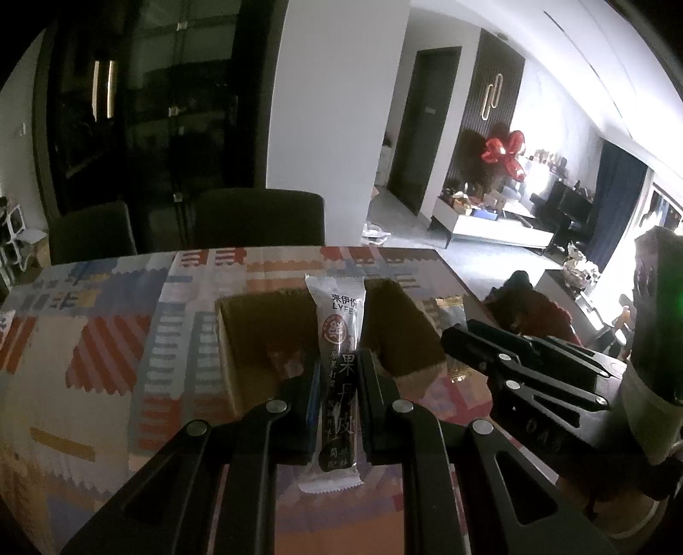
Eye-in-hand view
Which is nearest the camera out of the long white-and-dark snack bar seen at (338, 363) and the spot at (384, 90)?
The long white-and-dark snack bar seen at (338, 363).

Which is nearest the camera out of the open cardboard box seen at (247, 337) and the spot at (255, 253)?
The open cardboard box seen at (247, 337).

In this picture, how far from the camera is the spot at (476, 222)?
223.1 cm.

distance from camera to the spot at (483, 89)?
162.9 cm.

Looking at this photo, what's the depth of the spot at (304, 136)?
113.2 cm.

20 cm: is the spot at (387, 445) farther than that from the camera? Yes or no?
No.

